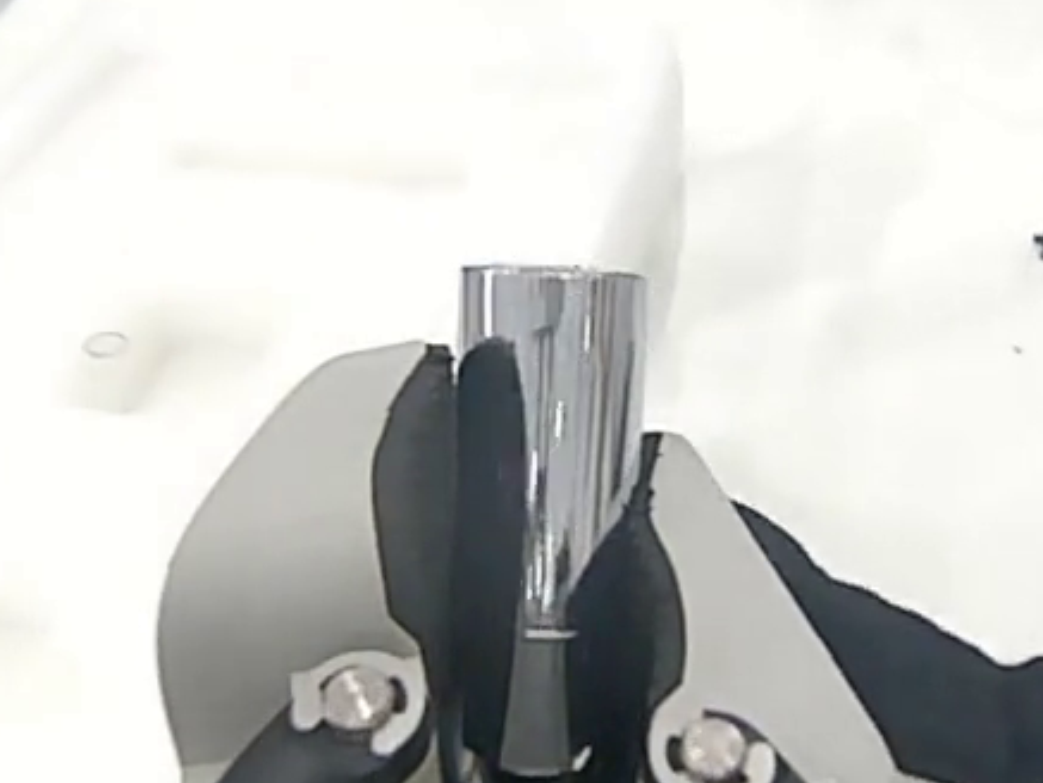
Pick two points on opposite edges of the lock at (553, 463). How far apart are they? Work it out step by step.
Physical size ≈ 5.0 cm
Endpoints: (553, 266), (553, 767)
Size in pixels = 767 - 266 = 501 px
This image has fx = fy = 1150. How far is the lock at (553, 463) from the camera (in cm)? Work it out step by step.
Distance from the camera = focal length · physical size / size in pixels = 1150 · 5.0 / 501 = 11.5 cm
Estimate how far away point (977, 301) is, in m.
0.315
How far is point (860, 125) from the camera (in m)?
0.375
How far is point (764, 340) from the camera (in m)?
0.313
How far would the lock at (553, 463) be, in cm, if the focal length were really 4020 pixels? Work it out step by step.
Distance from the camera = focal length · physical size / size in pixels = 4020 · 5.0 / 501 = 40.1 cm
